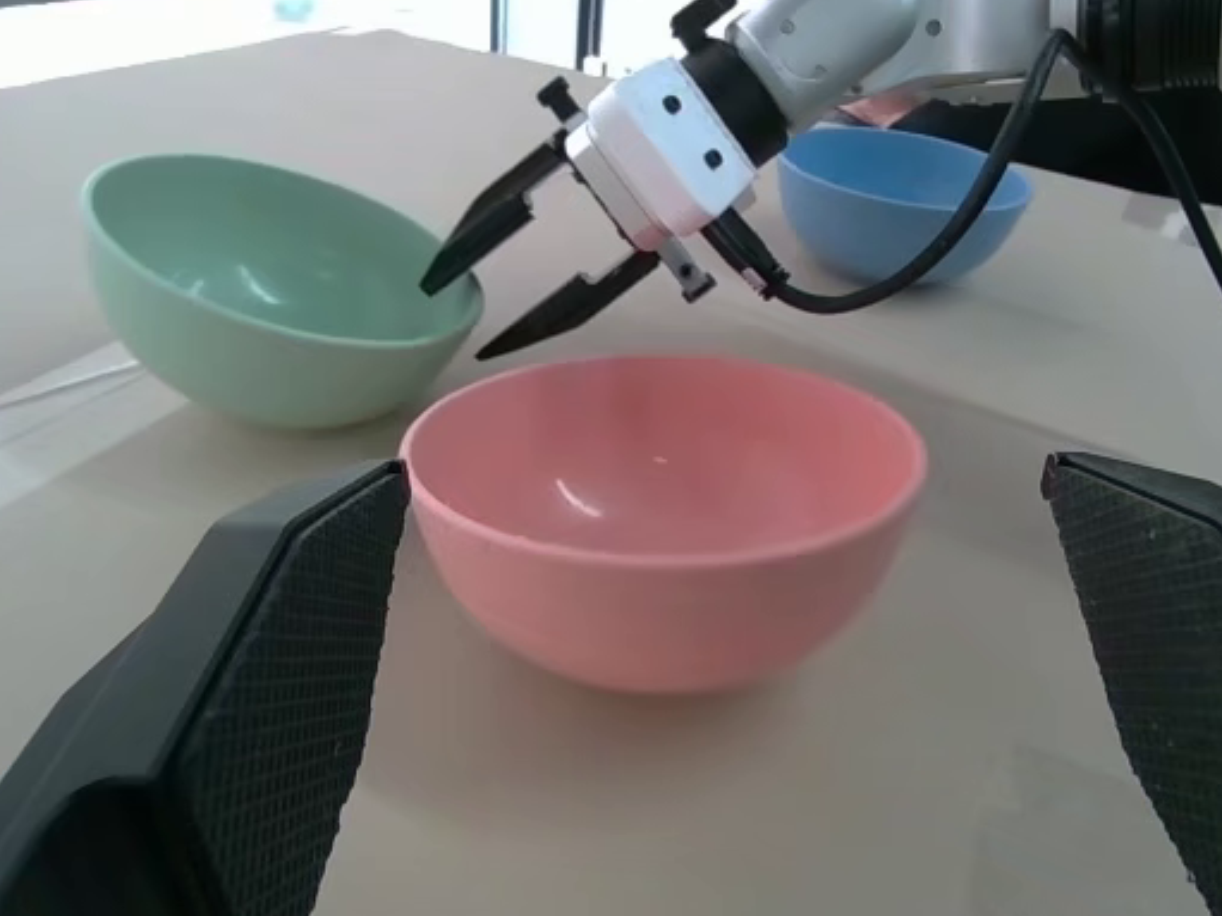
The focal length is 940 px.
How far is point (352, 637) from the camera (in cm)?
8.5
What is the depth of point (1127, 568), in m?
0.086
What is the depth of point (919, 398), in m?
0.398
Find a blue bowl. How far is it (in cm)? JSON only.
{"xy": [869, 223], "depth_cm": 46.9}
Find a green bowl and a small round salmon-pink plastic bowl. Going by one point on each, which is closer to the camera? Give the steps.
Green bowl: pixel (257, 283), depth ≈ 36.7 cm
Small round salmon-pink plastic bowl: pixel (651, 522), depth ≈ 29.8 cm
Depths: 29.8 < 36.7
Closer: small round salmon-pink plastic bowl
